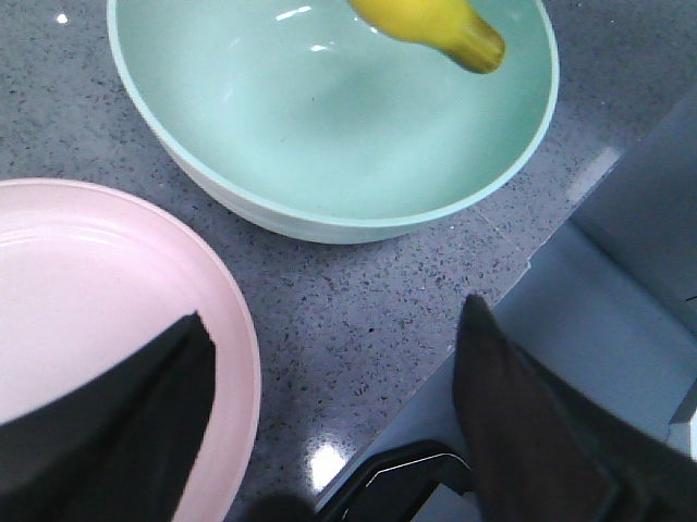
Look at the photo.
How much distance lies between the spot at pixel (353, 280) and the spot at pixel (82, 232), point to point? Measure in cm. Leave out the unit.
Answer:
13.6
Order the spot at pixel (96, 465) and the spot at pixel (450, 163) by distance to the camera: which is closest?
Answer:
spot at pixel (96, 465)
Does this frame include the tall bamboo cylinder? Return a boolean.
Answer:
false
